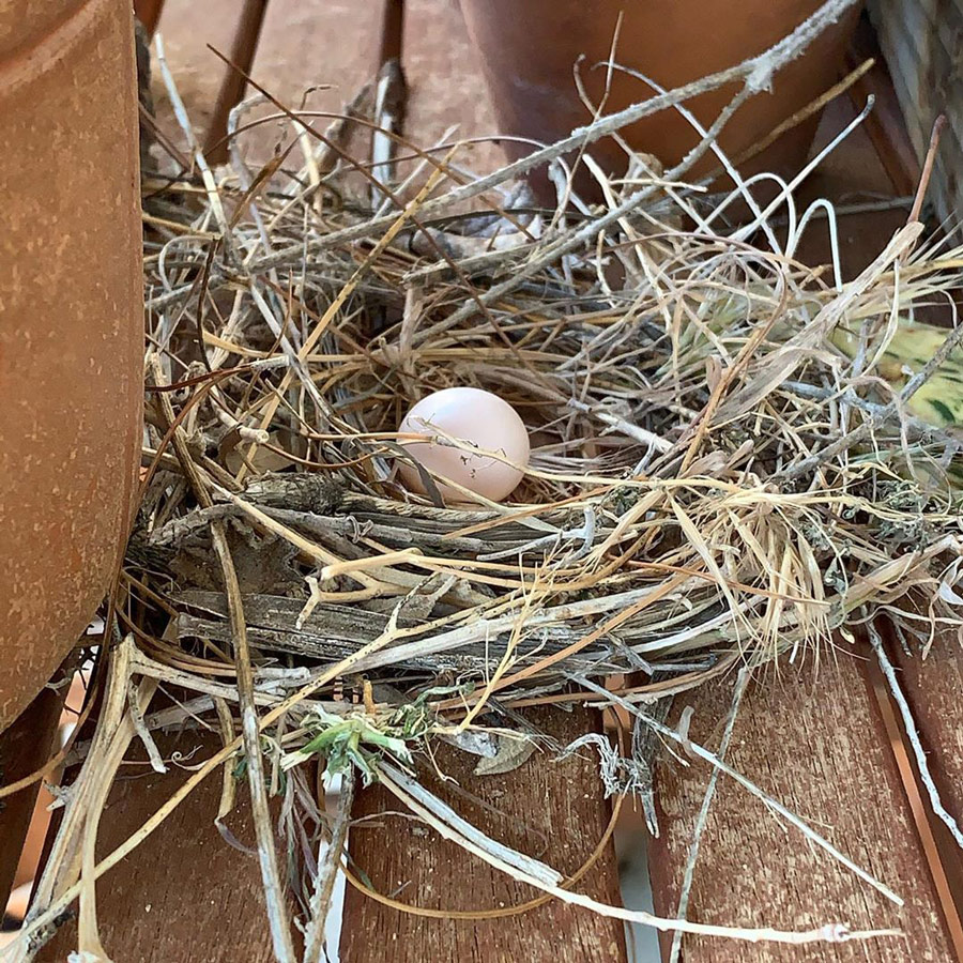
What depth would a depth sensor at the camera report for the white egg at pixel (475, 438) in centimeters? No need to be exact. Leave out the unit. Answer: 31
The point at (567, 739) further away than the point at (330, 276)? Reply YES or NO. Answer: NO.
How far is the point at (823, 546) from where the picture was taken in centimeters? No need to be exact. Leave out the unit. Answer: 29
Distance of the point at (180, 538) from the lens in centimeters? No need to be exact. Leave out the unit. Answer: 28
